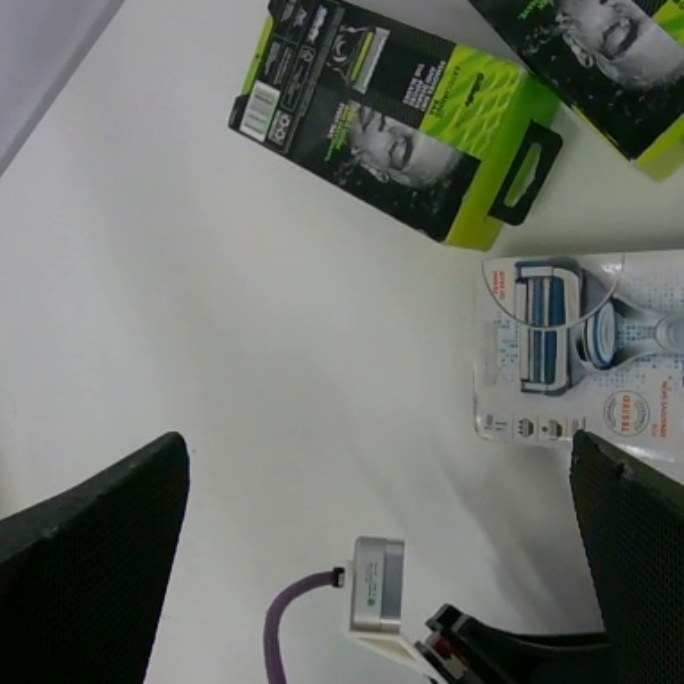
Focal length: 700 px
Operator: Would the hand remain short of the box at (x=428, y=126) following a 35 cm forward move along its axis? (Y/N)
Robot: N
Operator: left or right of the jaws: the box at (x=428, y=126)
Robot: right
